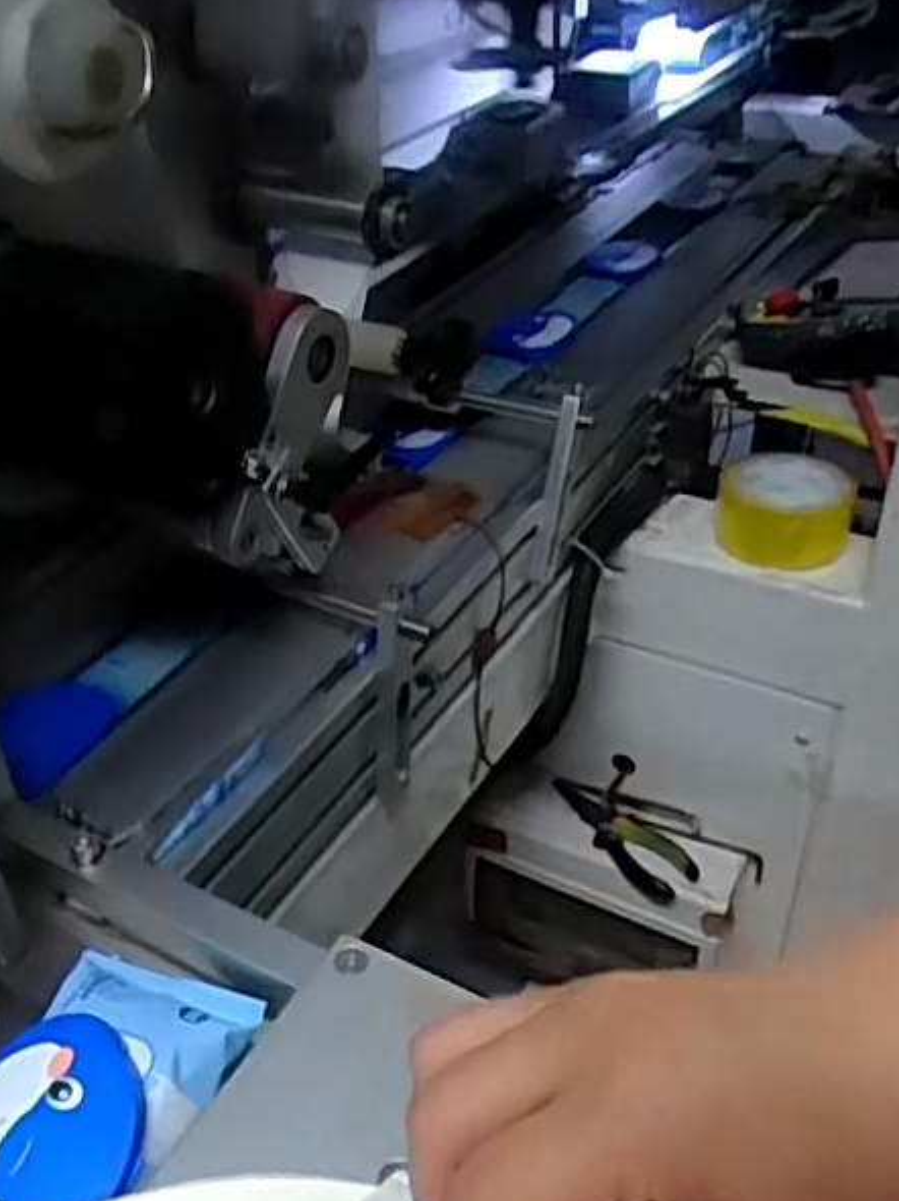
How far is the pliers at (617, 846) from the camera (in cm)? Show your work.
Opposite edges: (555, 779), (675, 900)
True span across the view ≈ 15.5 cm
Apparent span = √((675 - 555)² + (900 - 779)²) = 170 px
Focal length ≈ 1150 px
Depth = focal length · true span / apparent span = 1150 · 15.5 / 170 = 104.9 cm
